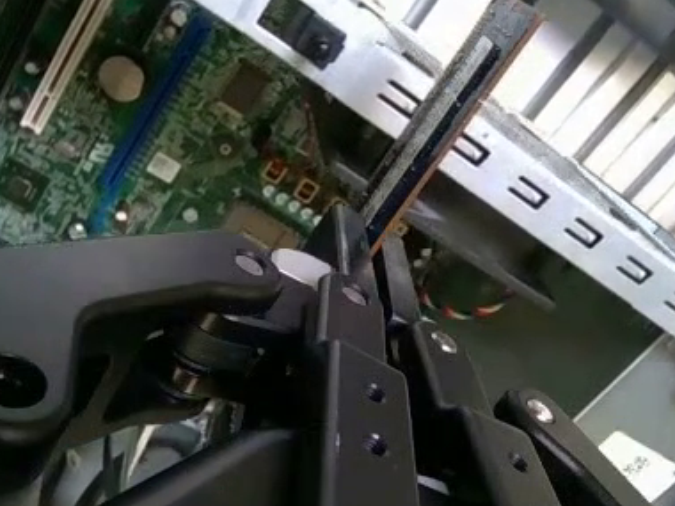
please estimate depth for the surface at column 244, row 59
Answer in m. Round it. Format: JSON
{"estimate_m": 0.32}
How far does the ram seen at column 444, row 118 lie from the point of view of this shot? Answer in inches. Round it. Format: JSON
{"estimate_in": 5}
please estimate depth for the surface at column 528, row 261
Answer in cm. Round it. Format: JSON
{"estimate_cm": 22}
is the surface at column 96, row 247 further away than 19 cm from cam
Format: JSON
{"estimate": false}
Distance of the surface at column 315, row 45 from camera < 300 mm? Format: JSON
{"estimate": true}
